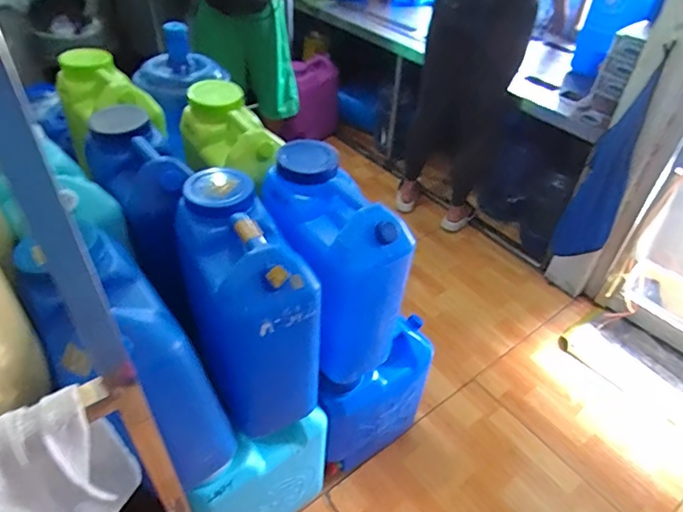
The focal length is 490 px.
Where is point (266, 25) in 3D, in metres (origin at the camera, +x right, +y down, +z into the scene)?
(-0.325, -0.992, 2.091)

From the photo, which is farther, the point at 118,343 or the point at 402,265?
the point at 402,265

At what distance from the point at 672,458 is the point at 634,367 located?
0.330m

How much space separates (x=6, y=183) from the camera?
0.942 meters

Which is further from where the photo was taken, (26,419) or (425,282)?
(425,282)

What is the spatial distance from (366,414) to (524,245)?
1.621m

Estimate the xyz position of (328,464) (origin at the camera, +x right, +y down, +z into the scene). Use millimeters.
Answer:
(-34, 559, 1301)

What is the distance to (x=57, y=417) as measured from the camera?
19.52 inches

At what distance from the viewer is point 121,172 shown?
105.3 centimetres

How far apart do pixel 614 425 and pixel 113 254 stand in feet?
5.368

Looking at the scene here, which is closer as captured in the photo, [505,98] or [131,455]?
[131,455]

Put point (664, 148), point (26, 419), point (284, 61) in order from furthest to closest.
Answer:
1. point (284, 61)
2. point (664, 148)
3. point (26, 419)

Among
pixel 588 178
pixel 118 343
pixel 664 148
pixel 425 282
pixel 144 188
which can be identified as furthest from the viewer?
pixel 425 282

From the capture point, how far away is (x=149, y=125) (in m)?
1.060

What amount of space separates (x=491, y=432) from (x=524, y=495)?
205 mm

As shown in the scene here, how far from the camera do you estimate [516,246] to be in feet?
7.945

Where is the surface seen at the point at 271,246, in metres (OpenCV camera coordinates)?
(-0.110, -0.015, 0.764)

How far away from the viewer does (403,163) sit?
2611mm

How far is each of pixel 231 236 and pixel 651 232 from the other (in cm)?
148.5

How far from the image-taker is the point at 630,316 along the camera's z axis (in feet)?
6.228

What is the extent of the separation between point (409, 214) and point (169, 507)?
1601mm

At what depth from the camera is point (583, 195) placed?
1.795m

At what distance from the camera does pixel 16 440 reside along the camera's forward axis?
47.4cm
